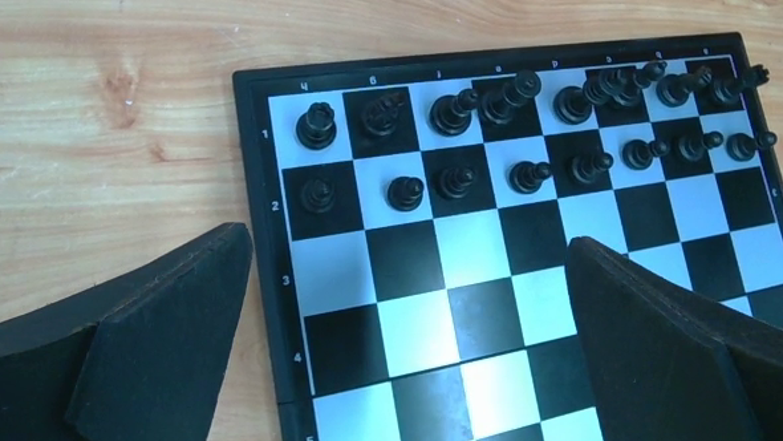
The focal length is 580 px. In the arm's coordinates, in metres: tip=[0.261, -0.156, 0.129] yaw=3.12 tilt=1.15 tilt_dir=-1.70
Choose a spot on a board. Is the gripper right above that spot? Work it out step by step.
Board: at (473, 314)
Going straight down, the gripper lands at: (349, 276)
Gap right in the image ≈ 0.056 m
Gap up in the image ≈ -0.014 m
Image right, in the arm's axes = (cos(yaw), sin(yaw)) = (cos(3.12), sin(3.12)) = (-1.000, 0.022)
Image up, in the arm's axes = (-sin(yaw), cos(yaw)) = (-0.022, -1.000)
Move = gap right × image right + gap up × image up = 0.056 × (-1.000, 0.022) + (-0.014) × (-0.022, -1.000) = (-0.056, 0.015) m
New position = tip + move = (0.261, -0.156) + (-0.056, 0.015) = (0.205, -0.141) m
Distance to move = √((-0.056)² + 0.015²) = 0.058 m
Lined up (within 0.02 m)? 0.058 ≥ 0.02, so no
